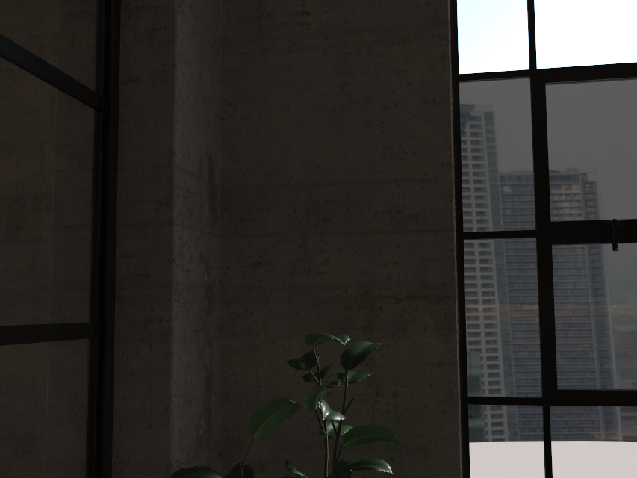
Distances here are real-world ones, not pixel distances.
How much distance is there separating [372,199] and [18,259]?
1.28 metres

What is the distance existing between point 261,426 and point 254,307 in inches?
30.1

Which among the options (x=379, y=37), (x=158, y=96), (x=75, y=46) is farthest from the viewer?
(x=379, y=37)

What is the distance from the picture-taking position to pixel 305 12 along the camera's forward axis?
8.81 feet

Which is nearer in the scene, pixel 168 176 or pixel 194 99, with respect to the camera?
pixel 168 176

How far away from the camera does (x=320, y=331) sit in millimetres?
2537

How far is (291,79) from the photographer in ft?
8.75

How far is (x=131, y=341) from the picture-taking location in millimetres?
2217

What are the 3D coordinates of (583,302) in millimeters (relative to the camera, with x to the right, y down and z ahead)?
(986, 235, 2430)

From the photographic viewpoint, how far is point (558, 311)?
244 centimetres

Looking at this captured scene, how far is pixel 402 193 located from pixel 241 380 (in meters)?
0.95

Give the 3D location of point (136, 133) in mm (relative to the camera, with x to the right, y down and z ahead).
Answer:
(-623, -361, 2294)

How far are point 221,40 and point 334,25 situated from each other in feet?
1.54

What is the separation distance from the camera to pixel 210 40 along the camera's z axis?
2630mm

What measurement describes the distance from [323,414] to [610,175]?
4.83 feet

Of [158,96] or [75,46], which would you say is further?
[158,96]

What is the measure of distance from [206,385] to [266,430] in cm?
62

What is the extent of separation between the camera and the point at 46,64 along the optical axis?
195cm

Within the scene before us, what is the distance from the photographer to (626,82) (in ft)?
8.15

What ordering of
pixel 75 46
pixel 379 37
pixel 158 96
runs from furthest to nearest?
pixel 379 37 → pixel 158 96 → pixel 75 46

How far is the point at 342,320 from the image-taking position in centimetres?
253

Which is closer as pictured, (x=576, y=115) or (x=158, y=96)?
(x=158, y=96)

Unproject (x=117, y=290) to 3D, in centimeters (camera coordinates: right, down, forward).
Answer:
(-68, 17, 225)
